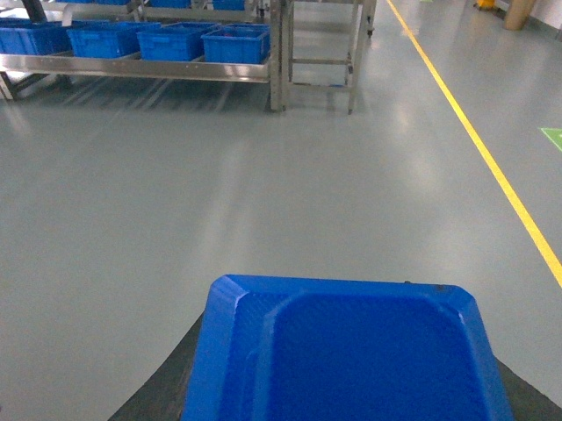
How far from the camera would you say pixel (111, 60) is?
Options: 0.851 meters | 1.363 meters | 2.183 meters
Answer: 2.183 meters
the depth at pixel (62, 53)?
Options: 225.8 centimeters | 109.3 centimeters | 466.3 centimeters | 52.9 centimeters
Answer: 225.8 centimeters
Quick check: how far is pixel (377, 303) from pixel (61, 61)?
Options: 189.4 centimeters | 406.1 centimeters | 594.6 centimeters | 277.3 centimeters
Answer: 277.3 centimeters
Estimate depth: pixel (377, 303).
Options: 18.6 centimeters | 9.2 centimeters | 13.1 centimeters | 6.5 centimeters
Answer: 6.5 centimeters
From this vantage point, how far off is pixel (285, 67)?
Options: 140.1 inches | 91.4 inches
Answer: 91.4 inches
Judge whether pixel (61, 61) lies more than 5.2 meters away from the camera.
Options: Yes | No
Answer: No
